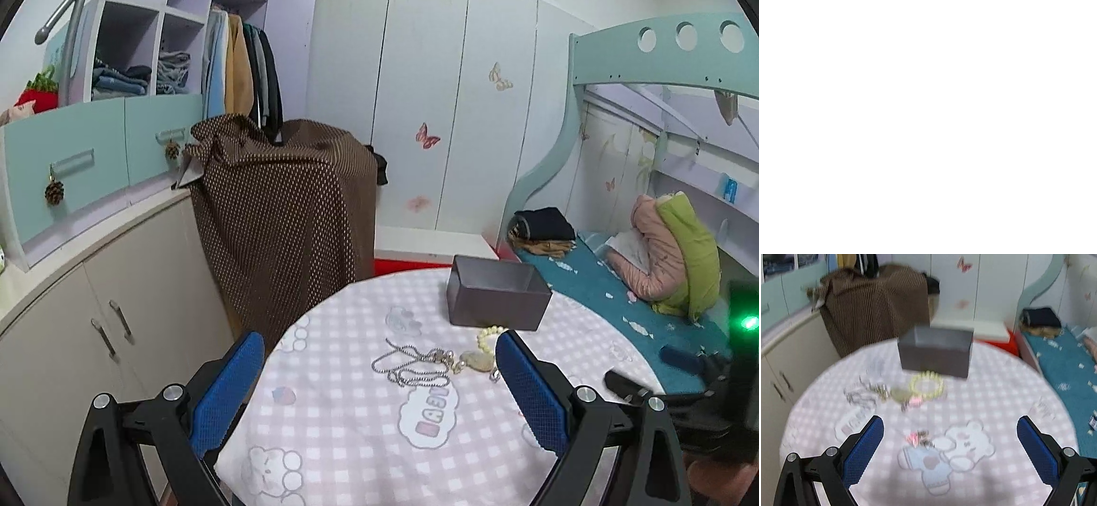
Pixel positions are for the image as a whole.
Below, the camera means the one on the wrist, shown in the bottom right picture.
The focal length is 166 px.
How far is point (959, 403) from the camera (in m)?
0.284
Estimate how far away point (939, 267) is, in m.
1.189
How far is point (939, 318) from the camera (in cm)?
145.3
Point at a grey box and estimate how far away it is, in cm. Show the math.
Location: (935, 351)
Edges: (897, 345), (971, 355)
Size in pixels = √((971 − 897)² + (355 − 345)²) = 75 px
Actual size ≈ 14.4 cm
Depth = focal length × actual size ÷ size in pixels = 166 × 14.4 ÷ 75 = 31.9 cm
